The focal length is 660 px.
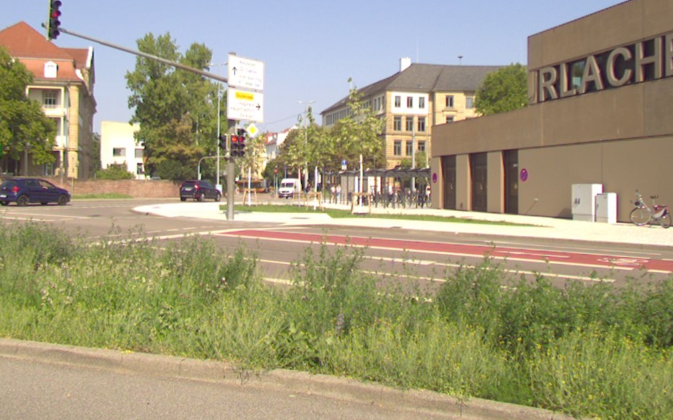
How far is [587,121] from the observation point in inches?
998

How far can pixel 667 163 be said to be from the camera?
21.9 metres

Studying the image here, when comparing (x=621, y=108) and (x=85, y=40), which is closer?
(x=85, y=40)

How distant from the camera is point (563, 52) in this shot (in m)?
26.3

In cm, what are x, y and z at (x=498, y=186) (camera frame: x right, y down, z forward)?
(734, -107, 3107)

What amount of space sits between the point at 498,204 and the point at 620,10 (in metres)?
10.2

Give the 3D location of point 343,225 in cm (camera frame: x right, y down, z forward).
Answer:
(19, 47, 2132)

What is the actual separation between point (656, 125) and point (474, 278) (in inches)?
581

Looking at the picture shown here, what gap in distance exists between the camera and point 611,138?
79.3 ft

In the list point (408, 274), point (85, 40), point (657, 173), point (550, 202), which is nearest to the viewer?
point (408, 274)

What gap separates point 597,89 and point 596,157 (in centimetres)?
571

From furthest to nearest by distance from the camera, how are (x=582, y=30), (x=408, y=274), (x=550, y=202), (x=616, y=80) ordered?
(x=550, y=202) > (x=582, y=30) > (x=616, y=80) > (x=408, y=274)

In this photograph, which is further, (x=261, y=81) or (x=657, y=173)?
(x=261, y=81)

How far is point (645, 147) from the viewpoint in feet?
74.4

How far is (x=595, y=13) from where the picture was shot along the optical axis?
80.8ft

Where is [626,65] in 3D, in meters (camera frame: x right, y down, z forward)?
(10.08, -4.95, 23.85)

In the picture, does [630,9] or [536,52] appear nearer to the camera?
[630,9]

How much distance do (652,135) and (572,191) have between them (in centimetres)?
370

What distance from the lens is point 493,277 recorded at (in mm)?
10666

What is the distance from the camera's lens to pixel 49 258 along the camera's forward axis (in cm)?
845

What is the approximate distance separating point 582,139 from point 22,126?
222ft

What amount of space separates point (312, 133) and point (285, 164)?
51.3 ft

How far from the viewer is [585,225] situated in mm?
23403
